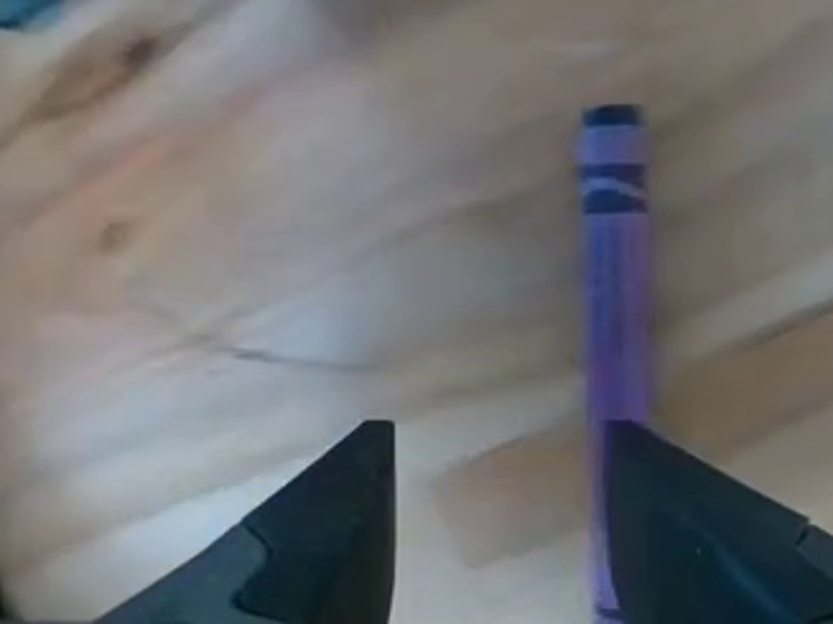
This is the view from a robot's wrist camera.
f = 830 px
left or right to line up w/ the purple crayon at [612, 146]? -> right
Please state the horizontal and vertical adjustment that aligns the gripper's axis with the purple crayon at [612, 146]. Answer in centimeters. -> right 1.4 centimeters, up 4.0 centimeters
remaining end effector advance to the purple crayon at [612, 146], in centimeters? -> 1.4 centimeters
